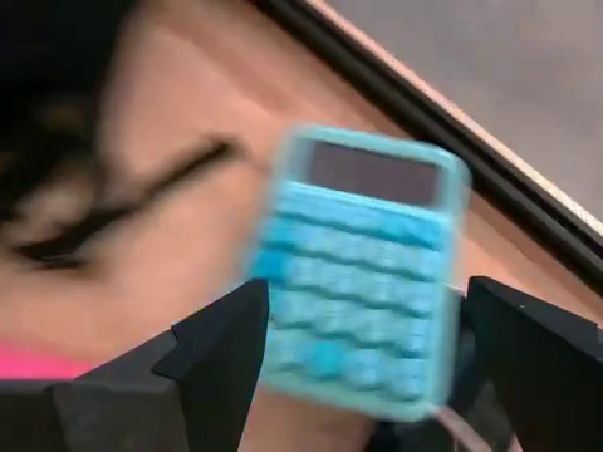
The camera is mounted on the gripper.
(1) How much distance separates the camera from the surface at [240, 43]?
Solution: 11.8 in, roughly.
(2) What is the distance between the surface at [574, 338] and the surface at [240, 43], measured point to point?
Solution: I'd say 11.5 in.
(3) Quick sanity check: the surface at [294, 112] more than 8 in out from the camera? (yes/no)
Solution: yes
